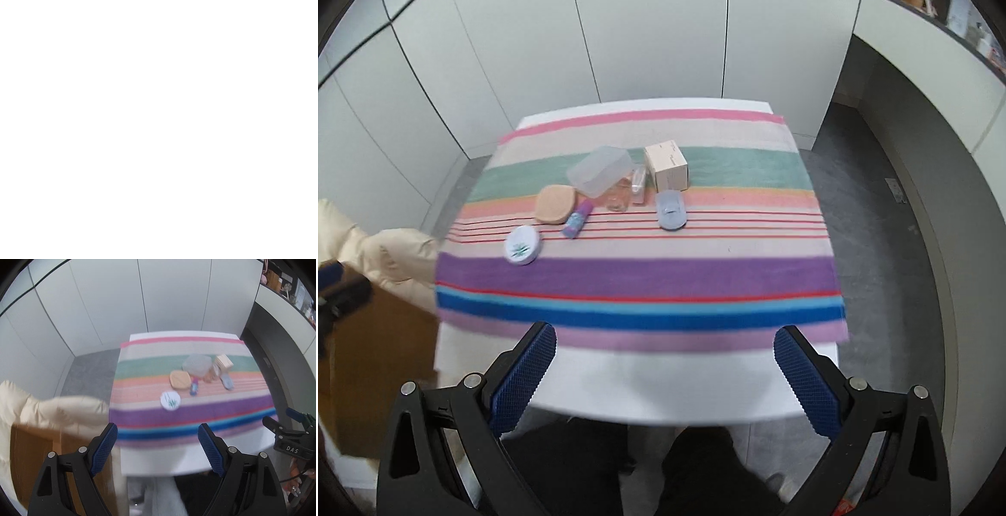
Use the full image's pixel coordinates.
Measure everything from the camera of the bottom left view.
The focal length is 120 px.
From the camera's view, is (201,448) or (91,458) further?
(201,448)

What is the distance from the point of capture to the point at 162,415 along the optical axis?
329 mm

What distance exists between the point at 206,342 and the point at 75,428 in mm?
622

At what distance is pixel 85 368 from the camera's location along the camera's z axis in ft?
3.407

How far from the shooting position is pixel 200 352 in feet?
1.410

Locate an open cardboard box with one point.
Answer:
(29, 453)

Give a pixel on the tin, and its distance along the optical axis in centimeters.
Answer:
[170,400], 33.1 centimeters

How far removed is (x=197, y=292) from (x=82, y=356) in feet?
4.199

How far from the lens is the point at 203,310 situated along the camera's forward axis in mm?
734

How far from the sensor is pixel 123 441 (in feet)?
0.980

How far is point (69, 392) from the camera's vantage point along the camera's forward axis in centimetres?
93.3

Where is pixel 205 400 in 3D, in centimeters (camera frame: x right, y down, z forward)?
(14.4, 2.3, 34.0)

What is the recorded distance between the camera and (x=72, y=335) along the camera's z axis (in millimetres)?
883

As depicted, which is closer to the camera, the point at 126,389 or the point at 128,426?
the point at 128,426

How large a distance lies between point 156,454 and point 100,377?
0.897 m

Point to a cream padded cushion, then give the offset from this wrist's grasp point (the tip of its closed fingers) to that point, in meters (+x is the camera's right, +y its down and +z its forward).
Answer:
(59, 411), offset (-0.306, 0.023, 0.157)

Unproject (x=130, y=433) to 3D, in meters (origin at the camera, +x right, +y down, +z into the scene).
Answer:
(-0.070, 0.107, 0.308)

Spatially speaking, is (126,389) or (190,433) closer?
(190,433)

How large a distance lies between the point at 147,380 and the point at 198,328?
823 mm

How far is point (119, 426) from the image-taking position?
0.312 meters
